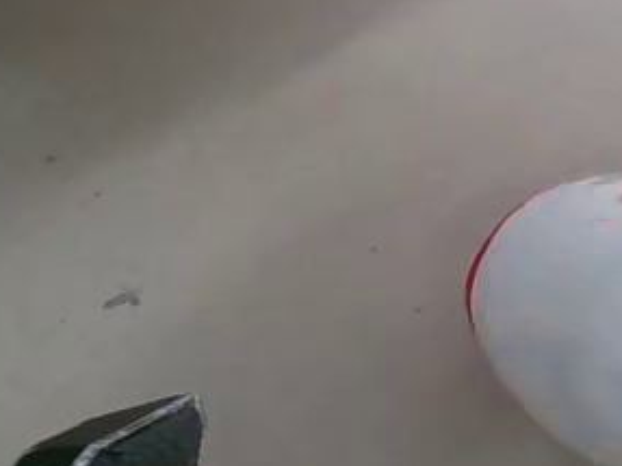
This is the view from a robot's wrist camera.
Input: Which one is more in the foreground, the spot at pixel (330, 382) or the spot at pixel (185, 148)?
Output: the spot at pixel (330, 382)
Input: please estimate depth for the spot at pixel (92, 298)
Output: 7.9 inches
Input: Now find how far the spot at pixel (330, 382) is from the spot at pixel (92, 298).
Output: 2.4 inches
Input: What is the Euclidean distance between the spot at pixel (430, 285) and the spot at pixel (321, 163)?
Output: 1.9 inches
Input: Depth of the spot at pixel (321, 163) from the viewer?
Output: 8.6 inches
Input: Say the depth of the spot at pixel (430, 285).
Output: 7.5 inches
